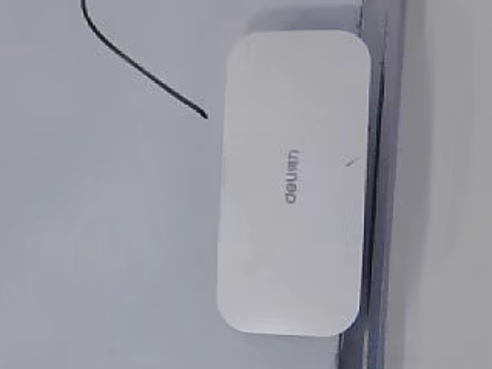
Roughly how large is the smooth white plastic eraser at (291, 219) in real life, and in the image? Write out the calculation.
Real size ≈ 13.7 cm
Edges: (287, 333), (299, 31)
Size in pixels = √((299 - 287)² + (333 - 31)²) = 302 px
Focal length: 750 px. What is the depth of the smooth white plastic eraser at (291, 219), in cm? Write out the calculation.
Distance = focal length × real size / size in pixels = 750 × 13.7 / 302 = 34.0 cm
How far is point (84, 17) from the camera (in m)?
0.384
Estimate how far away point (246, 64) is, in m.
0.350
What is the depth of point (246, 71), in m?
0.350
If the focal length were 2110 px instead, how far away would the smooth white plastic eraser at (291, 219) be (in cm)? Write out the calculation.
Distance = focal length × real size / size in pixels = 2110 × 13.7 / 302 = 95.7 cm
